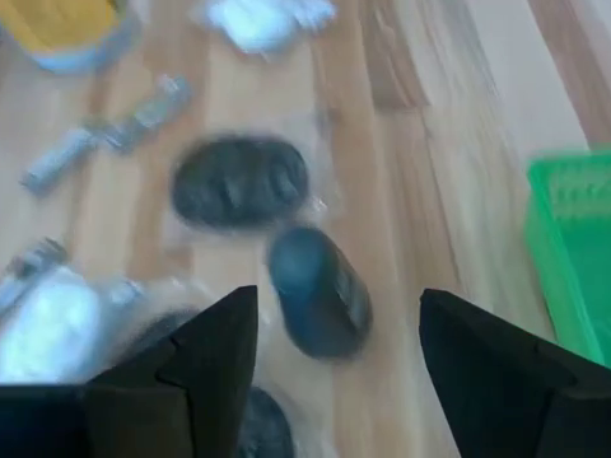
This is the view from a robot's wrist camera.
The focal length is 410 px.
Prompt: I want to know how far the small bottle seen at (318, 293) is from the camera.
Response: ~148mm.

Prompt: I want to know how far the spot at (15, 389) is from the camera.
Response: ~35mm.

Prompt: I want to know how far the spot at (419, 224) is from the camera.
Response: ~261mm.

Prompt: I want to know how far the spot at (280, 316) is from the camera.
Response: ~248mm.

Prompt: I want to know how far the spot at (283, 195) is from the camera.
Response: ~281mm.

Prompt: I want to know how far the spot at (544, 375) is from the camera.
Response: ~62mm.

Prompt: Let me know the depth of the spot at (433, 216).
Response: ~262mm.

